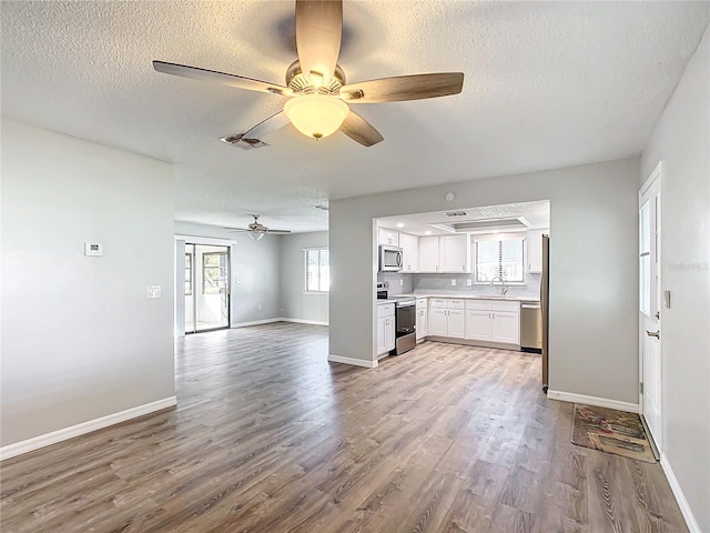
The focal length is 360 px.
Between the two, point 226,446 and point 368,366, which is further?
point 368,366

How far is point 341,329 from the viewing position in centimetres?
547

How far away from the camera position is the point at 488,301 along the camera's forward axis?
20.7 ft

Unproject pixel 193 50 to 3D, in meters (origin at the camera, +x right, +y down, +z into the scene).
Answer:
(-0.82, -1.10, 1.86)

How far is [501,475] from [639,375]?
206cm

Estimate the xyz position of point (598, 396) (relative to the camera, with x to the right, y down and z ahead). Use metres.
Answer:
(2.45, 1.31, 3.66)

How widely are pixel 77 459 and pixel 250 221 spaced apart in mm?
5540

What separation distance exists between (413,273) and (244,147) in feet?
18.3

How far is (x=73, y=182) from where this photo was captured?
3018mm

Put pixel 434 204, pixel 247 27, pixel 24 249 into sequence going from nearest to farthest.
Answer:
pixel 247 27, pixel 24 249, pixel 434 204

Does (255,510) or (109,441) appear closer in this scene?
(255,510)

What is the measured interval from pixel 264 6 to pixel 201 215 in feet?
19.8

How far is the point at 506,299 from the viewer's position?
6.19 metres

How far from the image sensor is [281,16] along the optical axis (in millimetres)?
1607

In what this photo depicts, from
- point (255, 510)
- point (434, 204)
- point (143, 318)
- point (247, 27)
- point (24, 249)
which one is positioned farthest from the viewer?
point (434, 204)

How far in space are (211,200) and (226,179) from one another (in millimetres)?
1324

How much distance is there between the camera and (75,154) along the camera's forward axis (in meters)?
3.03

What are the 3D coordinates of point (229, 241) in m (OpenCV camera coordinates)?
(-3.08, -0.61, 8.91)

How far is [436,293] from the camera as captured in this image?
7.41 metres

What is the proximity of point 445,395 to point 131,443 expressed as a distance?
2.94 meters

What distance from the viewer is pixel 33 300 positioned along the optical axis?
9.13 ft

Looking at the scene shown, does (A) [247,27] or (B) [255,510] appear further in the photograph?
(B) [255,510]

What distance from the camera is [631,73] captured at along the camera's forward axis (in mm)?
2059
